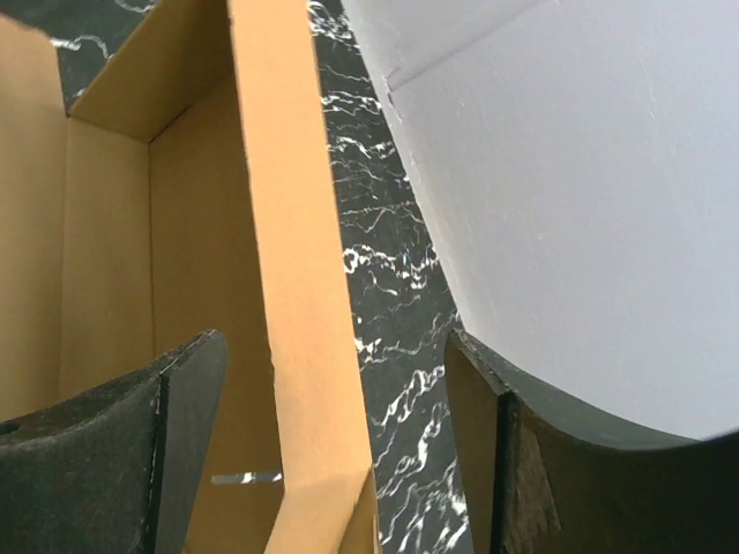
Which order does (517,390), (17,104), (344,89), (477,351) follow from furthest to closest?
1. (344,89)
2. (17,104)
3. (477,351)
4. (517,390)

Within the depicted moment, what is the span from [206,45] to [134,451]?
278 mm

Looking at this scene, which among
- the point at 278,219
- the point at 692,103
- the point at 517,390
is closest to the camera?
the point at 517,390

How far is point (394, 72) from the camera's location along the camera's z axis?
0.682 metres

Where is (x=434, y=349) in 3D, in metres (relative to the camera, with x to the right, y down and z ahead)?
(0.078, 0.087, 0.606)

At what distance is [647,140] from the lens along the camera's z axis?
0.532 metres

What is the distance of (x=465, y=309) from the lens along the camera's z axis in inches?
26.75

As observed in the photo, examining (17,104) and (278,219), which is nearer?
(278,219)

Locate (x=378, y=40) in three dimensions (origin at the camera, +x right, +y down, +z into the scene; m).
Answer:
(0.011, -0.322, 0.685)

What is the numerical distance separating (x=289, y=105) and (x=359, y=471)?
0.170m

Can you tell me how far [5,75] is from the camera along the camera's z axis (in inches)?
12.71

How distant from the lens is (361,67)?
66.3 centimetres

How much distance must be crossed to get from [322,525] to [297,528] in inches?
0.59

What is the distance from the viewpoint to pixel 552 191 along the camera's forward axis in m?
0.598

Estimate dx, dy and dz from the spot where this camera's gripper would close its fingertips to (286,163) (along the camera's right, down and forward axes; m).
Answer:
(-0.027, -0.071, 0.080)

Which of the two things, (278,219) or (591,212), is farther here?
(591,212)

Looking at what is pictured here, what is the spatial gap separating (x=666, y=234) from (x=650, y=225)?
0.019 metres

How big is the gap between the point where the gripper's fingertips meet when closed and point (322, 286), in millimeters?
73

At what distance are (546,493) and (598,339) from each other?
1.916ft

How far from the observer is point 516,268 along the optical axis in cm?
64.1

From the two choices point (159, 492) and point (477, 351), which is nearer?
point (159, 492)

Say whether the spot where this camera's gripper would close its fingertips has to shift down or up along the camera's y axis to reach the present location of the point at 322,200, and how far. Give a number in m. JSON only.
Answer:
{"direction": "up", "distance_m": 0.056}

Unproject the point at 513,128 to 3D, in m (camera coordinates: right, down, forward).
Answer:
(0.173, -0.179, 0.609)

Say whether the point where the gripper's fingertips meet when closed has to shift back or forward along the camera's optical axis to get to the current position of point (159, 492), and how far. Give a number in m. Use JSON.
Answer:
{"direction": "back", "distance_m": 0.052}

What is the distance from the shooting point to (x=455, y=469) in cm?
56.8

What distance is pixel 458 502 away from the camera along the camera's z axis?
0.556 metres

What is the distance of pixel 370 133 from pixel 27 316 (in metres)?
0.448
